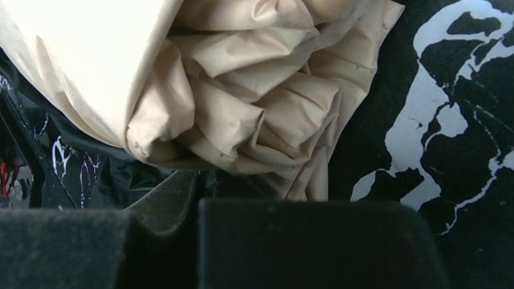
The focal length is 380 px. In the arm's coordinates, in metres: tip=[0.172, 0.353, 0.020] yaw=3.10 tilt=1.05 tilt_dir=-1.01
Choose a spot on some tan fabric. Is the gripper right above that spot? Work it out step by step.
Tan fabric: at (231, 80)
Spot straight below the gripper: (227, 144)
Gap right in the picture ~ 0.052 m
Gap up in the picture ~ 0.027 m
Picture right, in the arm's axes = (cos(yaw), sin(yaw)) = (cos(3.10), sin(3.10)) = (-0.999, 0.042)
Picture up, in the arm's axes = (-sin(yaw), cos(yaw)) = (-0.042, -0.999)
Move = gap right * picture right + gap up * picture up = 0.052 * (-0.999, 0.042) + 0.027 * (-0.042, -0.999) = (-0.053, -0.025) m
New position = tip + move = (0.172, 0.353) + (-0.053, -0.025) = (0.119, 0.328) m
Distance to move = sqrt((-0.053)**2 + (-0.025)**2) = 0.059 m
Lined up (within 0.02 m)? 0.059 >= 0.02, so no
